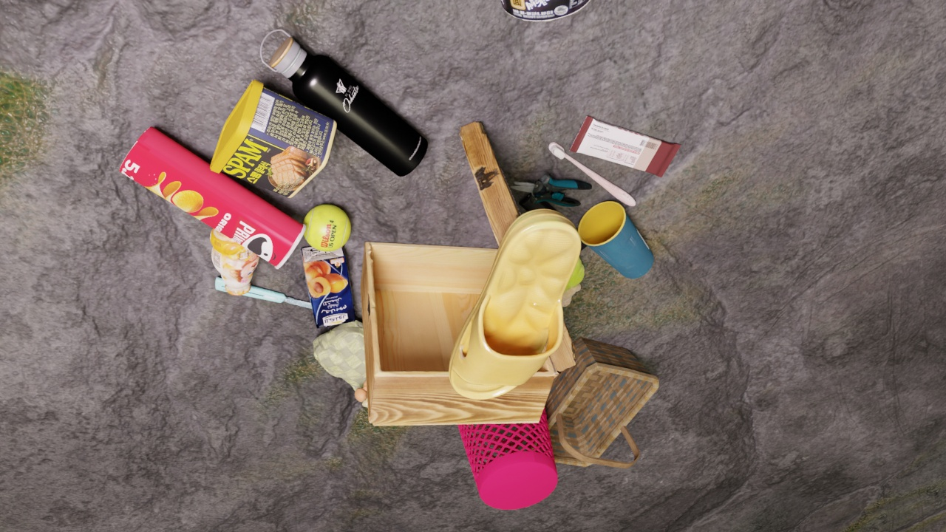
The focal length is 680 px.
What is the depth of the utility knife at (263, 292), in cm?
103.0
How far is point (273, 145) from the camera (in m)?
0.780
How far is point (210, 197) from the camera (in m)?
0.825
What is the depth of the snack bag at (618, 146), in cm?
96.4
